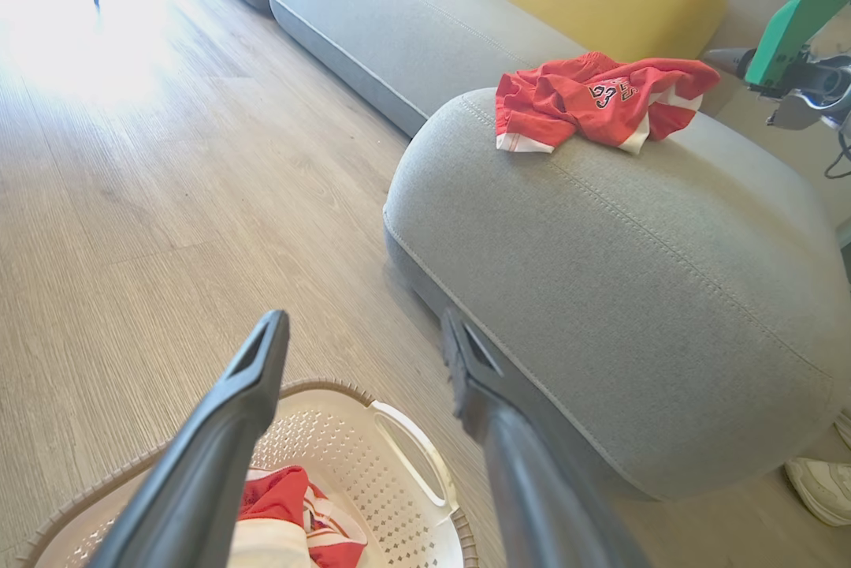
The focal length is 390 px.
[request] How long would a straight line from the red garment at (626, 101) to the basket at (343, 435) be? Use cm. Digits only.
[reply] 48.8
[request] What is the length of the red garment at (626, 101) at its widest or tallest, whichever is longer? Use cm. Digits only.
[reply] 24.3
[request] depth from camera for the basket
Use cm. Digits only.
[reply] 39.5
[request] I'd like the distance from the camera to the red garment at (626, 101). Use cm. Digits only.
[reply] 43.6
